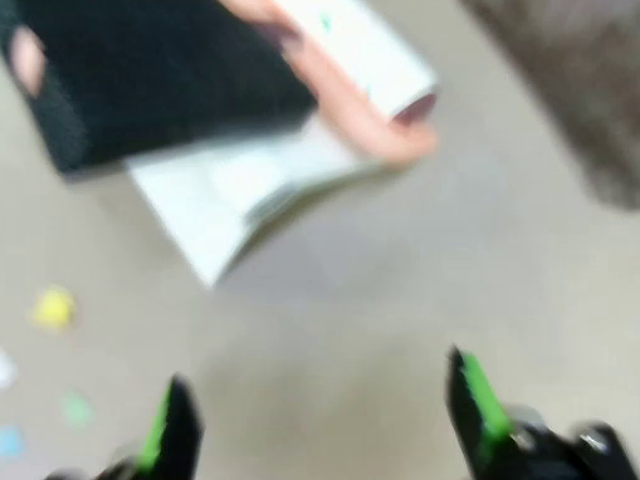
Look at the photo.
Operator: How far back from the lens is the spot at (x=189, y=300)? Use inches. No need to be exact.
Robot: 9 in
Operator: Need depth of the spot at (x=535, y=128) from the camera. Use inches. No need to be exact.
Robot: 9 in
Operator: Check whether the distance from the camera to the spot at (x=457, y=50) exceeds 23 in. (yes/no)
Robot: no
